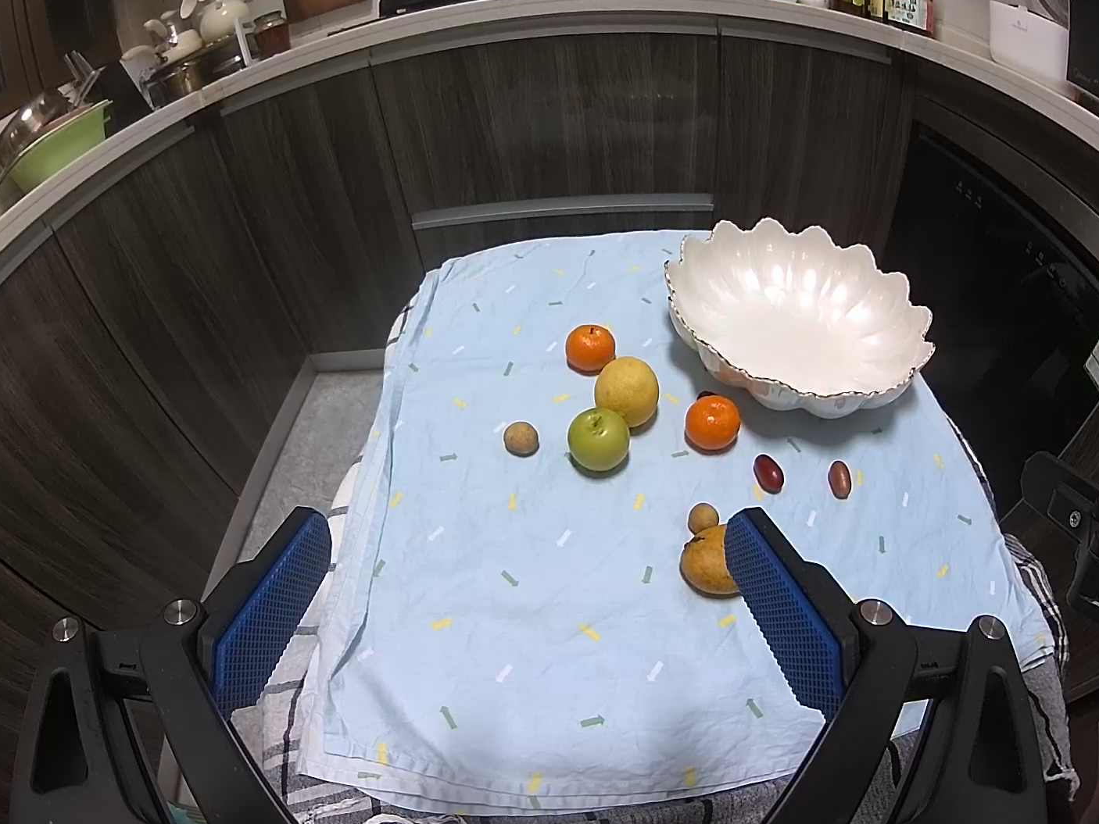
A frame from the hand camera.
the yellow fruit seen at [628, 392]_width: 2 inches
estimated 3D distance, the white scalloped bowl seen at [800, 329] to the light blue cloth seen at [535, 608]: 15 inches
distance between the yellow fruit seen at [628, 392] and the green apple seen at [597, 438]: 2 inches
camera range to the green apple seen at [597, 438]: 14 inches
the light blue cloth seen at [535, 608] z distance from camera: 12 inches
